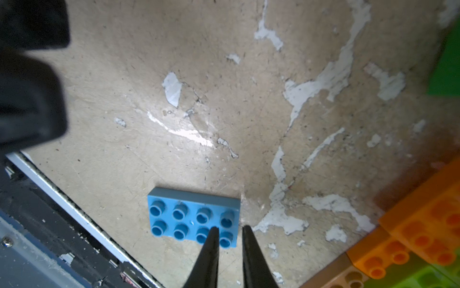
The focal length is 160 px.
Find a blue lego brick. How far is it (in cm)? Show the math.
Location: (189, 216)
Edge pixels: (148, 211), (238, 224)
Span in pixels = √((238 − 148)² + (224 − 211)²) = 91 px
Real span ≈ 6.2 cm
Depth = focal length × real span ÷ span in pixels = 160 × 6.2 ÷ 91 = 10.9 cm
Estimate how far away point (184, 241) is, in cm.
13.2
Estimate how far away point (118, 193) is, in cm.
12.5
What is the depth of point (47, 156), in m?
0.12
